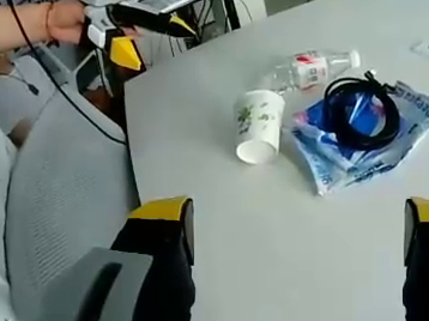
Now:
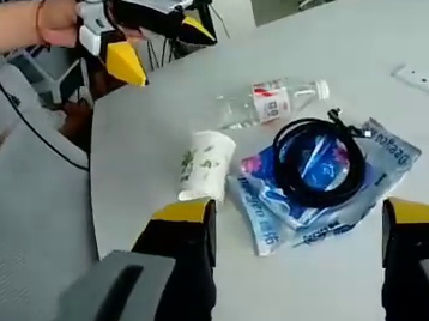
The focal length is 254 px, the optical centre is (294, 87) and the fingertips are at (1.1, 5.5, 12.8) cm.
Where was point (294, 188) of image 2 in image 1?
[344, 133]
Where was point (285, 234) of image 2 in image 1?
[338, 175]
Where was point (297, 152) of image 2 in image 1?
[341, 107]
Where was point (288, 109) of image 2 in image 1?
[326, 75]
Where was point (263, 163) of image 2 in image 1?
[311, 117]
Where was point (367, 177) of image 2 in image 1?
[401, 127]
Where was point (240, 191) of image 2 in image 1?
[295, 140]
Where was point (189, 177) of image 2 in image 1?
[249, 129]
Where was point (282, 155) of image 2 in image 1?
[330, 108]
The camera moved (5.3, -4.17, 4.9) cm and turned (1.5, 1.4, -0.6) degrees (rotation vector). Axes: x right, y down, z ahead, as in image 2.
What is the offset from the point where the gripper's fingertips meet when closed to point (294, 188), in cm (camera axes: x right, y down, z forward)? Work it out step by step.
In image 1: (344, 133)
Lens distortion: too large to triangulate
Depth by eye ~ 24.9 cm
Right of the camera ~ -0.1 cm
Down from the camera ~ 10.5 cm
From the fingertips = (right, down, depth) - fingertips = (-0.1, 10.5, 24.9) - (1.1, 5.5, 12.8) = (-1.2, 5.0, 12.1) cm
Would closing now pinch that exact spot? no
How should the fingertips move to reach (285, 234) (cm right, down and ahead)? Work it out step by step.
In image 1: (338, 175)
Lens distortion: too large to triangulate
Depth by eye ~ 22.8 cm
Right of the camera ~ -0.9 cm
Down from the camera ~ 15.0 cm
From the fingertips = (right, down, depth) - fingertips = (-0.9, 15.0, 22.8) - (1.1, 5.5, 12.8) = (-2.0, 9.5, 10.0) cm
Would closing now pinch that exact spot? no
